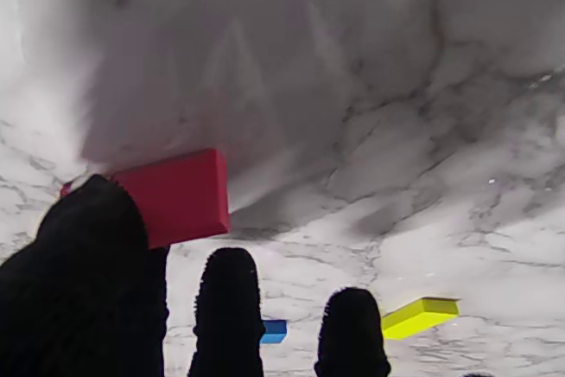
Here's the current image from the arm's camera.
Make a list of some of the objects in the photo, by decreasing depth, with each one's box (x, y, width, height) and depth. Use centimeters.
- yellow block: [382, 297, 77, 42]; 21.6 cm
- red block: [111, 149, 119, 99]; 11.6 cm

